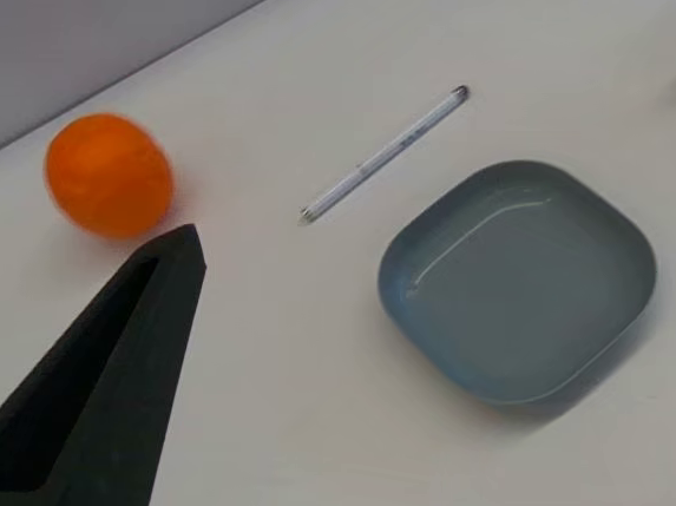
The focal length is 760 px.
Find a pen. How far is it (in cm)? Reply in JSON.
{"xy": [453, 99], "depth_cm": 50.8}
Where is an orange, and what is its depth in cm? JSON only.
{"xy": [106, 162], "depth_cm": 45.2}
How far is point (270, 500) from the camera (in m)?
0.397
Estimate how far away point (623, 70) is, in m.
0.499
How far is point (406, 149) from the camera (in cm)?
50.0
